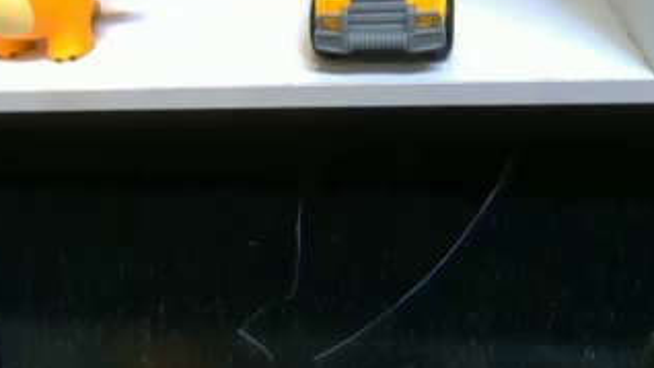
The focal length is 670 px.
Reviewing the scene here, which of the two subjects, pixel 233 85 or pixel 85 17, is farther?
pixel 85 17

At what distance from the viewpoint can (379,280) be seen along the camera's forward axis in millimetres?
328

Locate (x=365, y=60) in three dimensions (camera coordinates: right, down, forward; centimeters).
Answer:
(1.8, -5.8, 31.4)

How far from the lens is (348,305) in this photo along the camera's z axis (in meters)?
0.32

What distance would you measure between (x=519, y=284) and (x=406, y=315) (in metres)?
0.06

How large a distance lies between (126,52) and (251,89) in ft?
0.28

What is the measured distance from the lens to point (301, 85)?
0.992 feet

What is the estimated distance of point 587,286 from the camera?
1.041 ft

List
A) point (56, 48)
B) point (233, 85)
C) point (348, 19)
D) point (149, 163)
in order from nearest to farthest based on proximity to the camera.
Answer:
1. point (348, 19)
2. point (233, 85)
3. point (56, 48)
4. point (149, 163)

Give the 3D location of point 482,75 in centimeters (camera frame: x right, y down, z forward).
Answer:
(6.8, -4.9, 29.8)

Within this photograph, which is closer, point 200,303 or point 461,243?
point 200,303

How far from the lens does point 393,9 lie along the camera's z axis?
279mm

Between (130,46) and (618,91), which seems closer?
(618,91)

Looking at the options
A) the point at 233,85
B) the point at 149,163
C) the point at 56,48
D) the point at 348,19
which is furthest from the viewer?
the point at 149,163

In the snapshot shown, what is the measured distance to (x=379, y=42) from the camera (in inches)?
11.29

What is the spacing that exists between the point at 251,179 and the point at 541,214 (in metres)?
0.17

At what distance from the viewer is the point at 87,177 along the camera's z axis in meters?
0.41

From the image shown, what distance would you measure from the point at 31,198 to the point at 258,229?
0.15 meters

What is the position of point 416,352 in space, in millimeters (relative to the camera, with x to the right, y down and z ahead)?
(38, 72, 293)

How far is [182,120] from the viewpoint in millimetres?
461

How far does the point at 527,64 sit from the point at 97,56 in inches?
8.50

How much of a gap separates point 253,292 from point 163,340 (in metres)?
0.05

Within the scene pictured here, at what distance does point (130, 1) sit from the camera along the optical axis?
15.98 inches
